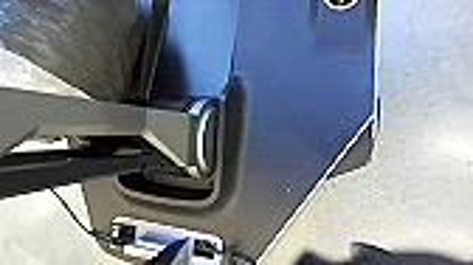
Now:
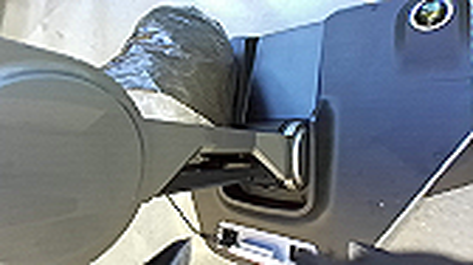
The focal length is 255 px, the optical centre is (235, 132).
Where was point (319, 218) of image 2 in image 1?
[226, 207]
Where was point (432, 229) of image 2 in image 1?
[329, 211]
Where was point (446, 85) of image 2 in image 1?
[351, 69]
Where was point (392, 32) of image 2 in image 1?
[306, 9]
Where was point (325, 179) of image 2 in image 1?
[233, 164]
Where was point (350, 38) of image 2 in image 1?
[265, 11]
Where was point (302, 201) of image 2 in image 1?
[211, 190]
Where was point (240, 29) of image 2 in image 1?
out of view
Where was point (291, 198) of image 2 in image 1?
[195, 187]
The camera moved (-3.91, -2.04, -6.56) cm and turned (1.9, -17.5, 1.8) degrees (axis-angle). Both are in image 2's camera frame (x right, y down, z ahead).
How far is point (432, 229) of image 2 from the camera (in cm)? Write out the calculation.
Match in image 1: (329, 211)
Lens distortion: small
Corrected for the turn = (329, 211) rotated by (-1.9, 17.5, -1.8) degrees = (438, 231)
Shift in x = 438 - 432 = 6 px, too small to triangulate
Depth by eye ≈ 60.5 cm
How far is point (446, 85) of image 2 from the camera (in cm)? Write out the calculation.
Match in image 1: (351, 69)
Lens distortion: small
Corrected for the turn = (351, 69) rotated by (-1.9, 17.5, -1.8) degrees = (460, 59)
Shift in y = 59 - 85 = -26 px
Pixels from centre = 59 - 132 = -73 px
Depth = (focal length · move down - pixels from centre · move ahead) / shift = (255 · (-2.04) - (-73) · (-6.56)) / (-26) = (-520.2 - 478.88) / (-26) = -999.08 / (-26) = 38.4 cm
